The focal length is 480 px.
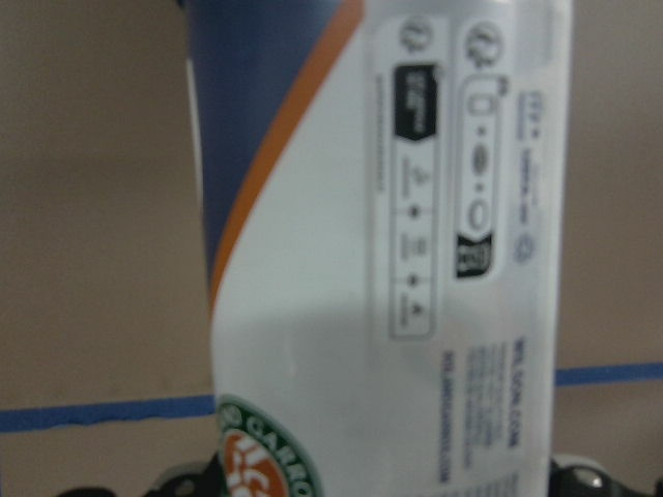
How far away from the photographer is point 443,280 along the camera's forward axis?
0.277ft

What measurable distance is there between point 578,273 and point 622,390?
0.079 meters

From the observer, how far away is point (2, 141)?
0.614 ft

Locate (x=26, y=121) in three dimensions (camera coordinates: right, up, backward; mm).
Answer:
(-121, 51, -189)

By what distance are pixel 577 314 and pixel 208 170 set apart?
244 millimetres

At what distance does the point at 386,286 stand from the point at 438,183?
1.9 cm

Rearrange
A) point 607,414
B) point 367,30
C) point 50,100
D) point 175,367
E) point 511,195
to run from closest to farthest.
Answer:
point 367,30 → point 511,195 → point 50,100 → point 175,367 → point 607,414

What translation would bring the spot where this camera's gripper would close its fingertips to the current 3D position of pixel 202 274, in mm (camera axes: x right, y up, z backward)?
(-70, 47, -52)

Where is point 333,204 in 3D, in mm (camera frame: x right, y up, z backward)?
(0, 8, -80)

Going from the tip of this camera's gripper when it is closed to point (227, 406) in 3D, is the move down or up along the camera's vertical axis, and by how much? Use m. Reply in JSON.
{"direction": "up", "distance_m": 0.027}

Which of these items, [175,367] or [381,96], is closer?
[381,96]

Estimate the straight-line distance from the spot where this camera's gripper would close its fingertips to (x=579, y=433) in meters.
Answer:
0.181

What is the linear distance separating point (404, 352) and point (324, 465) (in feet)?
0.086

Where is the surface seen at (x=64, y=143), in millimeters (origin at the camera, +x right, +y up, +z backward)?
(-108, 43, -193)

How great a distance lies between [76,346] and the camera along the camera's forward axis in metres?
0.201

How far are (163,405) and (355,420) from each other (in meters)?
0.154

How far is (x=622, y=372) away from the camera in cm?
28.1

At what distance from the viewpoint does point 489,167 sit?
87 millimetres

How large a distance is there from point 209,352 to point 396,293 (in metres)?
0.154

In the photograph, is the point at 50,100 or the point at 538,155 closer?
the point at 538,155

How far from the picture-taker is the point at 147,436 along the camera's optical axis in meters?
0.213

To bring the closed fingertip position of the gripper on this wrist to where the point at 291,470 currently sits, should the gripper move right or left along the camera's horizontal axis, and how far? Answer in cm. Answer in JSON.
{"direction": "left", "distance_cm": 2.0}

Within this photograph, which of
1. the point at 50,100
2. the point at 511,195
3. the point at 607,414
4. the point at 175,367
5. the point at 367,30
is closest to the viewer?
the point at 367,30

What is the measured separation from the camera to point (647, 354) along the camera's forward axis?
0.285 m

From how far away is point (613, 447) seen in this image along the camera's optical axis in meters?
0.285

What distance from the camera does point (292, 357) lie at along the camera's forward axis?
0.086 metres

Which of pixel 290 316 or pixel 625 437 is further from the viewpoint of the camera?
pixel 625 437
